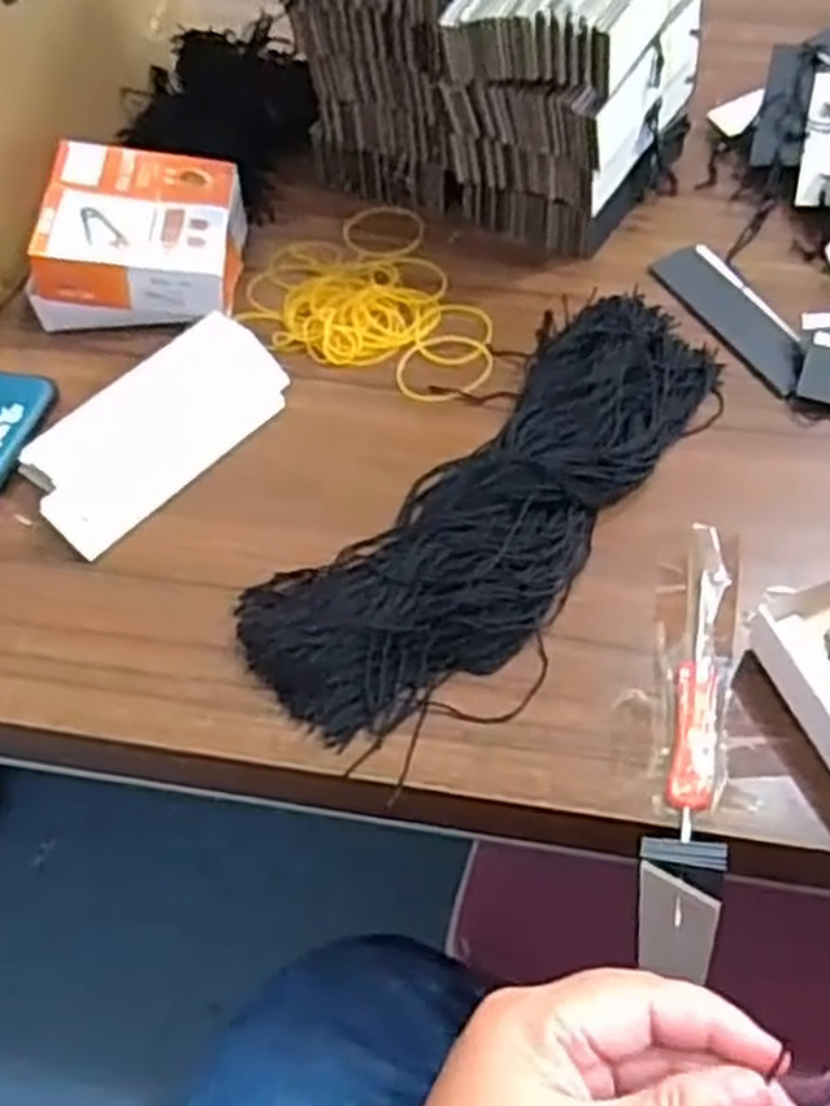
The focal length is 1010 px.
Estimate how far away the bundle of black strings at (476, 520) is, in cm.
47.7
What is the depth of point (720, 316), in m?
0.565
